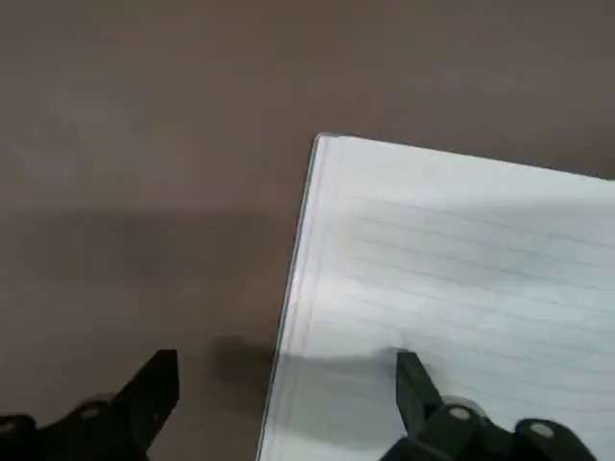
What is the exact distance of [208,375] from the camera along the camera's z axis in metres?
0.166

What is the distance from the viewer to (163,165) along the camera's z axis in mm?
158

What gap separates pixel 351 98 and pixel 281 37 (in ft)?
0.124

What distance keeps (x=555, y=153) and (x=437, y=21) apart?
0.072 meters

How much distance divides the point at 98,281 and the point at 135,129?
6.9 centimetres

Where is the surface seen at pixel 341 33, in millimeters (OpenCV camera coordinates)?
(13, -83, 151)

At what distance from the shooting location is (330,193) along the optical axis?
0.153m

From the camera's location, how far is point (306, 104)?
0.505 feet

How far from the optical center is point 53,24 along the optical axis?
15.5cm

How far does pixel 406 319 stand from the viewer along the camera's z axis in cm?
15.5

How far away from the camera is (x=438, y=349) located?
156 millimetres

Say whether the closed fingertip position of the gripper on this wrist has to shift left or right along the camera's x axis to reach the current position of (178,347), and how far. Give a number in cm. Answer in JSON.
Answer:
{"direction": "left", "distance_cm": 5.0}

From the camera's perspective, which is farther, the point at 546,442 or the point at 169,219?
the point at 169,219

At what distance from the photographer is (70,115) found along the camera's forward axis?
158mm

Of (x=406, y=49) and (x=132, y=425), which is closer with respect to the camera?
(x=132, y=425)

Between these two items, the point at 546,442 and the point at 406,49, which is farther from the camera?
the point at 406,49

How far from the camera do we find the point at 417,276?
0.504 feet

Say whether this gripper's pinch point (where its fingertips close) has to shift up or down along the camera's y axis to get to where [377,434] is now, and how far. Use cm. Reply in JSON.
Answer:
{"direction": "down", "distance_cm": 3.6}

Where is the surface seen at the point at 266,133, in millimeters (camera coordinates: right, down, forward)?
(-18, -43, 156)

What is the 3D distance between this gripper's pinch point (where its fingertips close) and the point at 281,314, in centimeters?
1.8

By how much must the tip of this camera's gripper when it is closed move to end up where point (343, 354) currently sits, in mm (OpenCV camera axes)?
(23, 0, 2)

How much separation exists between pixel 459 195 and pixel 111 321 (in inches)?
6.27

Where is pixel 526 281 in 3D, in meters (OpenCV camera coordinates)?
(0.089, 0.019, 0.152)

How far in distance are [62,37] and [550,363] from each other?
245 mm

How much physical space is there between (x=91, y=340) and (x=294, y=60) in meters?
0.151
